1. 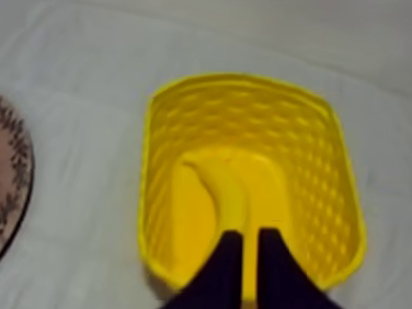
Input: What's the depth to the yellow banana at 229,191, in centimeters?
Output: 43.6
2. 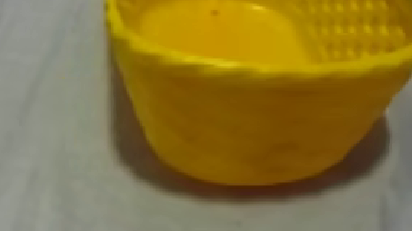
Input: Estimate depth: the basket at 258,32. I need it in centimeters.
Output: 43.0
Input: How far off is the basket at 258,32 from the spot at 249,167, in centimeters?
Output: 16.0
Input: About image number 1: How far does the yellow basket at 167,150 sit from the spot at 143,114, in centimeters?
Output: 8.4
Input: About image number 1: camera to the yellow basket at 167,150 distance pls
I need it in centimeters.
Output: 42.3
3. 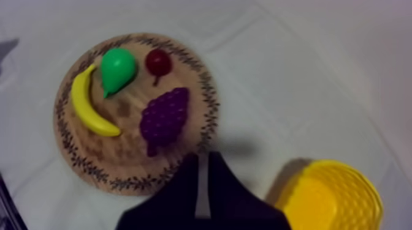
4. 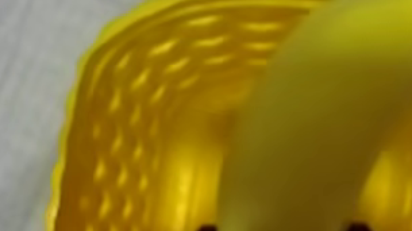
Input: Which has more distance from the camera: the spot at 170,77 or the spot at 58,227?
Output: spot at 170,77
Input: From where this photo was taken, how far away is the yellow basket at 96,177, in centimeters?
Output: 21.0
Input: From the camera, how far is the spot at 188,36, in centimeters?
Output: 21.3
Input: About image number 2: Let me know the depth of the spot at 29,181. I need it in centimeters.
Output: 31.1
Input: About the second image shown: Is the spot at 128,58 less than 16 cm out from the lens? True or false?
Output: False
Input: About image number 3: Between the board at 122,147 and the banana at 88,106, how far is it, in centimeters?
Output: 9.0
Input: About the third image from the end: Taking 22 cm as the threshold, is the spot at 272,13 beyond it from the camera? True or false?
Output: True
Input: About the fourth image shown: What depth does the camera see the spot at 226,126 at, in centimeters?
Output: 28.0
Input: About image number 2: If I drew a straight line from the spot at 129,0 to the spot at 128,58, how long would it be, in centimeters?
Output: 14.2
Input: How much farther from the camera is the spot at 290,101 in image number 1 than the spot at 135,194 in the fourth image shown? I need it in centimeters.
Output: 16.3
